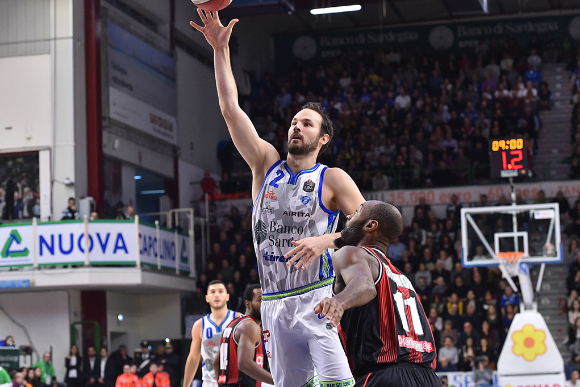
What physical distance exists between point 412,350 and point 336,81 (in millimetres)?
27295

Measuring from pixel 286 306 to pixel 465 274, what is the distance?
17096mm

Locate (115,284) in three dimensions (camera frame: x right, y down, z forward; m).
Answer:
(-4.42, 2.31, 22.71)

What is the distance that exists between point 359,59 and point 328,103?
2645 millimetres

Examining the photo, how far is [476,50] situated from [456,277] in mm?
12166

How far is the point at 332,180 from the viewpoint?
599 cm

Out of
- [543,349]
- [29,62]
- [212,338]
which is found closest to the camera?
[212,338]

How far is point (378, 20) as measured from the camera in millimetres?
34320

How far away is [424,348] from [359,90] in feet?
87.6

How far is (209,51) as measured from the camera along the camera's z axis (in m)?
32.2

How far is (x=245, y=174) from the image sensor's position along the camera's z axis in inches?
1135

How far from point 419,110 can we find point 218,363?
21960 millimetres

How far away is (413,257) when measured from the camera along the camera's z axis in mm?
23141

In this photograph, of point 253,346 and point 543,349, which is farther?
point 543,349

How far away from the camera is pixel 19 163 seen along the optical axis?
24.3 m

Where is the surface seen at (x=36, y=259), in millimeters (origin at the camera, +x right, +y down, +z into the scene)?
(-6277, 1629, 22254)

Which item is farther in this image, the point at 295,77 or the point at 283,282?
the point at 295,77

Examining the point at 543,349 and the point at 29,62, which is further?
the point at 29,62

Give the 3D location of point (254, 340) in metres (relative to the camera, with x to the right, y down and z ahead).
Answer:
(-0.30, 1.24, 7.59)

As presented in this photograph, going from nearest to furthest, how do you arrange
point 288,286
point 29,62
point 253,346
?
point 288,286, point 253,346, point 29,62

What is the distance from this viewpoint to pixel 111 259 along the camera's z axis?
73.5 feet

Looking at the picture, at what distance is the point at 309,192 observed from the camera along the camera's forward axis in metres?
5.97

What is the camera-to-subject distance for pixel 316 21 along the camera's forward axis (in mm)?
34364
